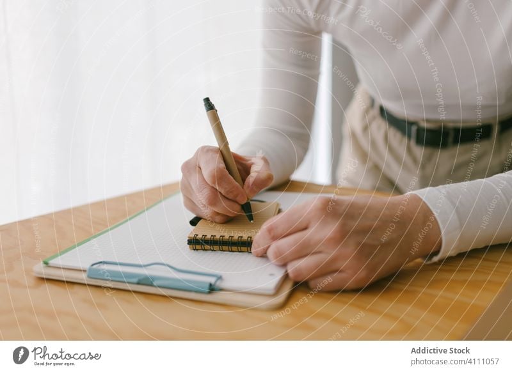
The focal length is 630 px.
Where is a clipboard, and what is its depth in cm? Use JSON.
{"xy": [158, 272], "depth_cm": 52.8}
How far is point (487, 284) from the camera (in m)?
0.534
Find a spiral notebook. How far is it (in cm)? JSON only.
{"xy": [232, 230], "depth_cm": 59.7}
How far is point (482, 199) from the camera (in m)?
0.591
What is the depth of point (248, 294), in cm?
50.3
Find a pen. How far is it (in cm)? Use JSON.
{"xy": [226, 151], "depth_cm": 63.5}
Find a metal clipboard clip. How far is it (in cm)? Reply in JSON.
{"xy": [155, 276], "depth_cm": 52.2}
